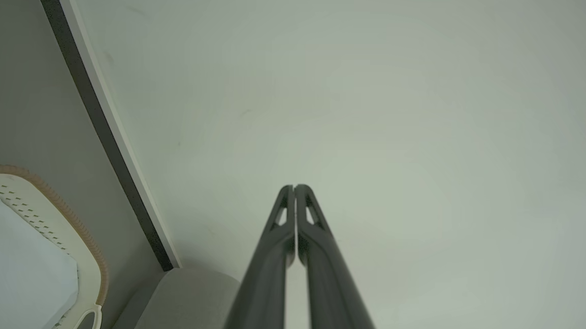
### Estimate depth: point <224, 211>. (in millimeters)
704mm.

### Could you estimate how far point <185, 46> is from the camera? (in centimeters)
49.6cm.

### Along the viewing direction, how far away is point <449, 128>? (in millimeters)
563mm.

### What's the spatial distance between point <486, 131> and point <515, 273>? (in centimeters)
56.2cm.

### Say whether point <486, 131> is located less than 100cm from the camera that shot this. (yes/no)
Yes.

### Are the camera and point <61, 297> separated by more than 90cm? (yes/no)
No.

